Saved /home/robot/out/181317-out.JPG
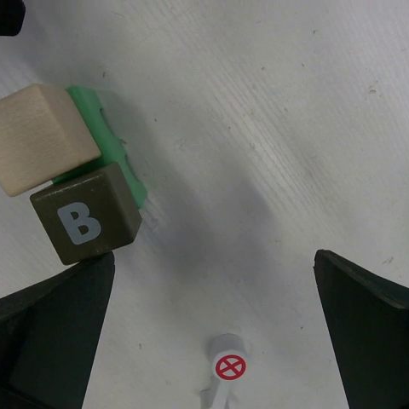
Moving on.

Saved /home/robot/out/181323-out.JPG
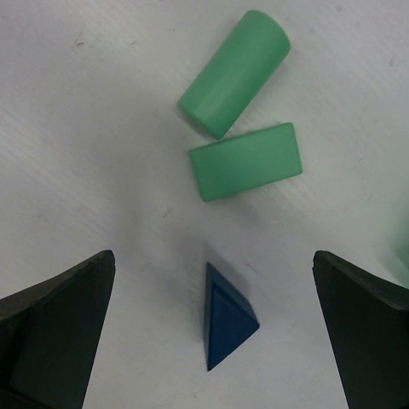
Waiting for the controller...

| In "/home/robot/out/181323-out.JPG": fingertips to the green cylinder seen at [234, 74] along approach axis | 0.072 m |
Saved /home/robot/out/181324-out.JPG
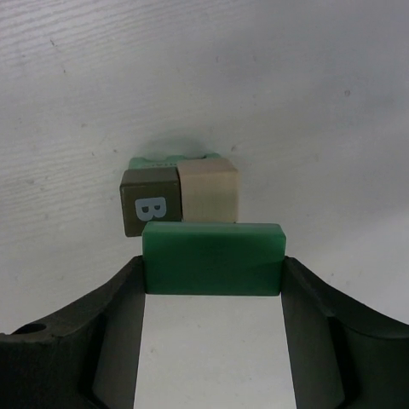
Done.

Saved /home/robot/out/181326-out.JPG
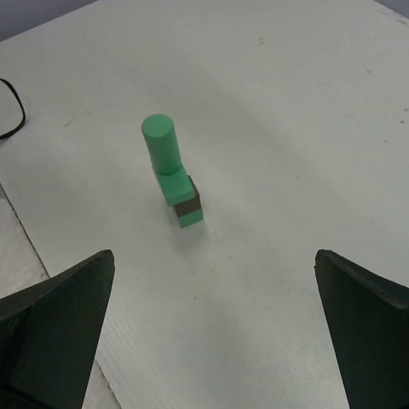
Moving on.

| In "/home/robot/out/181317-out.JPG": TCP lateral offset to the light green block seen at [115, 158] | left by 0.045 m |
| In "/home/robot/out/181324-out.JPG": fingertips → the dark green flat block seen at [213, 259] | 0.013 m |
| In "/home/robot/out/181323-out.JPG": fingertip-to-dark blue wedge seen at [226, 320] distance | 0.052 m |
